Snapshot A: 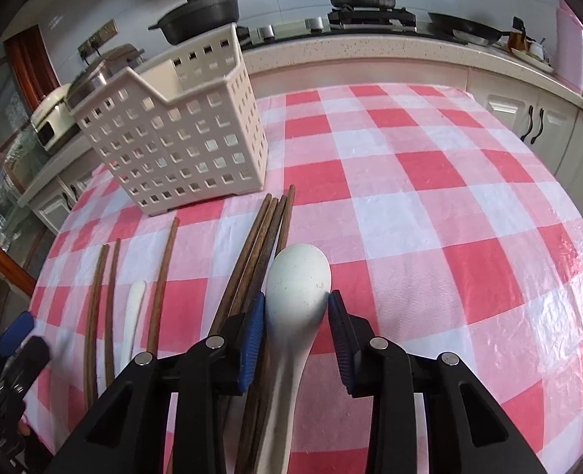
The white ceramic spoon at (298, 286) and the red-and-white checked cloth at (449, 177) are 6.9 in apart.
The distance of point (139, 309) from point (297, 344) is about 5.5 in.
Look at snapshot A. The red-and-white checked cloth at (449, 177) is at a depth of 7.2 in.
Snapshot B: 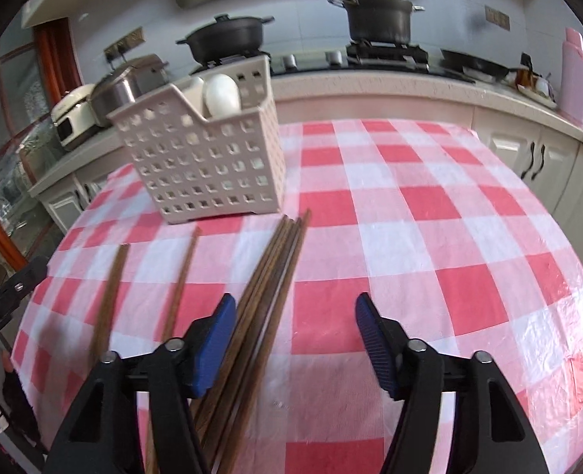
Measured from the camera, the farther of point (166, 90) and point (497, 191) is point (497, 191).
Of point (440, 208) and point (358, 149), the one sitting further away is point (358, 149).
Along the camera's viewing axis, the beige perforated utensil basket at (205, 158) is 7.8 in out.
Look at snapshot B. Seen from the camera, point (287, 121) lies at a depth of 17.1 in.
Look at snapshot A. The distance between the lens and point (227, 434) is 3.8 in.
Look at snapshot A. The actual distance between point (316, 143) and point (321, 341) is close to 8.1 in.
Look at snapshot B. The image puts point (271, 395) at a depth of 4.8 in.
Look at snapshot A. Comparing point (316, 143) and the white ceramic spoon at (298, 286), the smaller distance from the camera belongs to the white ceramic spoon at (298, 286).
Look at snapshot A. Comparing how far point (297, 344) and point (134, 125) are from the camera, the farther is point (134, 125).
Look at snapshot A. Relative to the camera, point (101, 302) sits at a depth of 6.9 in.
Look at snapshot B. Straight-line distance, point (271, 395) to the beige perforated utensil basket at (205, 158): 7.6 in.
